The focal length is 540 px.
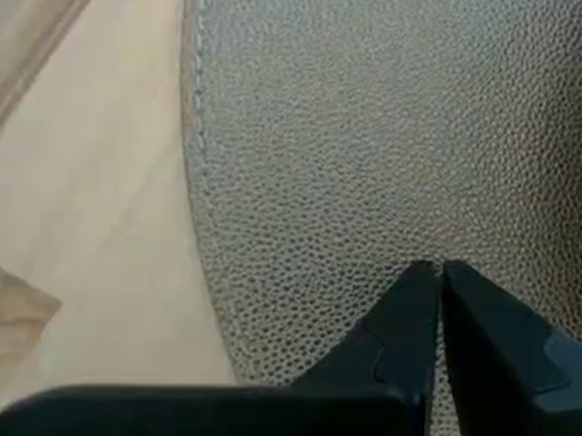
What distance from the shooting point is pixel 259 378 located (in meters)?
0.108

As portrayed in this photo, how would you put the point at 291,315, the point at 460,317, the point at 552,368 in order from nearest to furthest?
the point at 552,368 → the point at 460,317 → the point at 291,315

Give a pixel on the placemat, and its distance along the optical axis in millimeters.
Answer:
[352, 108], 111 millimeters

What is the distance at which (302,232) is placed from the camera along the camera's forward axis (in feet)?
0.360

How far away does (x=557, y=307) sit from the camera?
10.7 centimetres

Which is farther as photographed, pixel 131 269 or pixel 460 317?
pixel 131 269

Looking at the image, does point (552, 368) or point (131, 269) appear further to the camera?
point (131, 269)

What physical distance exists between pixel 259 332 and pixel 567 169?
74 millimetres

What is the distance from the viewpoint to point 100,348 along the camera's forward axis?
109 mm

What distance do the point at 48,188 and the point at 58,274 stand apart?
1.6cm

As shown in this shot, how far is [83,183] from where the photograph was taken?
11.1cm

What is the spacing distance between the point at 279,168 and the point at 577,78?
7.0 cm

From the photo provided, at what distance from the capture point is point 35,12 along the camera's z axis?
11.4 centimetres

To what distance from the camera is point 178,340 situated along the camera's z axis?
10.9cm

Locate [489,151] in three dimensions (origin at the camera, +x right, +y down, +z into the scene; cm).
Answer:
(4.3, -1.4, 11.0)

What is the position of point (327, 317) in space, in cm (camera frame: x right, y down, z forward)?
(0.8, 2.0, 10.8)

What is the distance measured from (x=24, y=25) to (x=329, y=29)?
5.9 centimetres

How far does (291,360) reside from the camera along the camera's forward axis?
0.354ft
